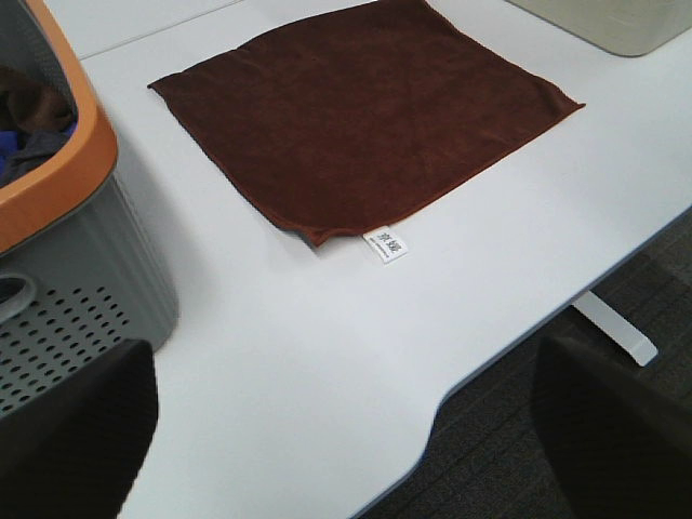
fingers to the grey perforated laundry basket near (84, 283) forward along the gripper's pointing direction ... 17.4 cm
